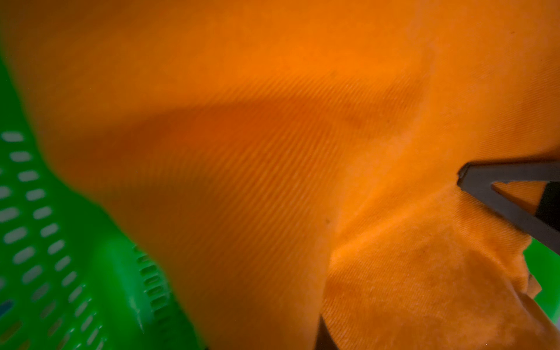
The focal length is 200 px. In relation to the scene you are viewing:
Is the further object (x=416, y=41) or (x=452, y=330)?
(x=452, y=330)

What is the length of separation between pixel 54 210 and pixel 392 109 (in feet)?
0.52

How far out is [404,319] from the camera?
4.33 inches

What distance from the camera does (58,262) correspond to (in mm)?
96

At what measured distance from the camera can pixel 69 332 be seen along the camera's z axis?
0.10 m

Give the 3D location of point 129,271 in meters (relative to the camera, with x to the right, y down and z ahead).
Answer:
(-0.085, 0.053, 0.112)

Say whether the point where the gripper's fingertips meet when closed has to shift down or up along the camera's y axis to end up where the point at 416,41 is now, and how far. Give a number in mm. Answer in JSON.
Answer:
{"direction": "up", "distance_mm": 101}

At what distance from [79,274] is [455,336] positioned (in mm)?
210

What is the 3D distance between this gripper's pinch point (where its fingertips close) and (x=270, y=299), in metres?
0.04

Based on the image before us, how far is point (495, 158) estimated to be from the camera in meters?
0.12

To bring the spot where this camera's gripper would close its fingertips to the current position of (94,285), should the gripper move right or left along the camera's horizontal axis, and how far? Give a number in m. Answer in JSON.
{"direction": "left", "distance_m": 0.099}

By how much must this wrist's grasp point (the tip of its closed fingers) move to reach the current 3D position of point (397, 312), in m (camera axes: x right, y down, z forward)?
(0.068, 0.024, 0.015)

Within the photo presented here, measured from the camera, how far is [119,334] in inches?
4.40

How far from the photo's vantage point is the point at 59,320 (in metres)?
0.10

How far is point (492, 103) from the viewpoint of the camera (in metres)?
0.11

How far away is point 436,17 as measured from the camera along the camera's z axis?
8.2 cm

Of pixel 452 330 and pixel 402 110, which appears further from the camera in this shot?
pixel 452 330

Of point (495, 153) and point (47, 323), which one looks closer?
point (47, 323)

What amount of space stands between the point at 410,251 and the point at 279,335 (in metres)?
0.10

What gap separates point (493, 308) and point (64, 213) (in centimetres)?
24.7

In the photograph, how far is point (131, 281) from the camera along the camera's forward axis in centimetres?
11.3

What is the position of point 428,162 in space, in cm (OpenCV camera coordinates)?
(8.1, -0.5, 10.5)

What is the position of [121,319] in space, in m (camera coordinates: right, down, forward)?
(-0.089, 0.079, 0.112)

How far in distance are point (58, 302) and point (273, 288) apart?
0.378ft

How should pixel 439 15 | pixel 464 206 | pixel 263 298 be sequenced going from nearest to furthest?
1. pixel 263 298
2. pixel 439 15
3. pixel 464 206

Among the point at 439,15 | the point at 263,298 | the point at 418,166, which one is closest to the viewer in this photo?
the point at 263,298

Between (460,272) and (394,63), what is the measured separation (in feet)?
0.43
